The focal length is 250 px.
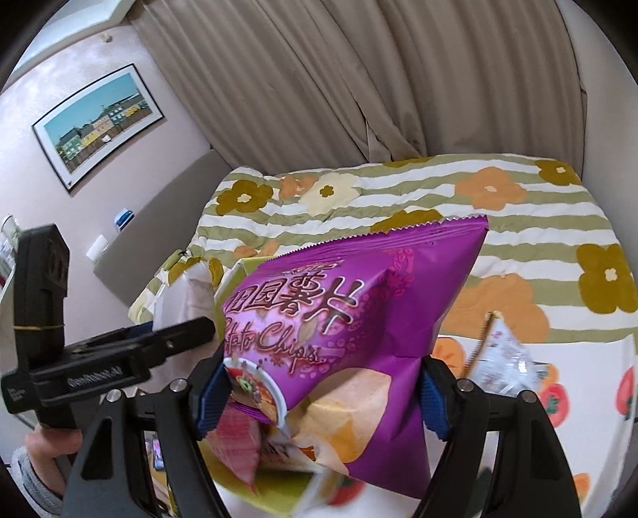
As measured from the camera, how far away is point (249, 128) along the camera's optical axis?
122.4 cm

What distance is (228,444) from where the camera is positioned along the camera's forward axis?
16.3cm

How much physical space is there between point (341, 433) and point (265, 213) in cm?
109.0

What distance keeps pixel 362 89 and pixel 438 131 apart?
40.8 centimetres

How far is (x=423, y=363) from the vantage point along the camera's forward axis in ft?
0.298

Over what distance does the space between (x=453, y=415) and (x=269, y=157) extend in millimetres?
1557

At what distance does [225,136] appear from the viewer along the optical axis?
1.284 m

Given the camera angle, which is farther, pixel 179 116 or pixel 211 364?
pixel 179 116

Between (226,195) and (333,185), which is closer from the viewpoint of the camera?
(333,185)

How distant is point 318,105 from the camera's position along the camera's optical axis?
1029 mm

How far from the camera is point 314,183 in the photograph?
1147 millimetres

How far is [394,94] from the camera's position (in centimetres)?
83.9

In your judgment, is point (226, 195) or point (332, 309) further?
point (226, 195)

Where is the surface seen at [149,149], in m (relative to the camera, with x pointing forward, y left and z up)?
(1.011, 0.967, 0.699)

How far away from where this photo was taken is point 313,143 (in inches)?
49.74

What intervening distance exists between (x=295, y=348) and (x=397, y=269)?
0.143 feet

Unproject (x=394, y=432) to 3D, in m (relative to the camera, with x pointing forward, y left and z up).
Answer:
(0.077, -0.029, -0.063)
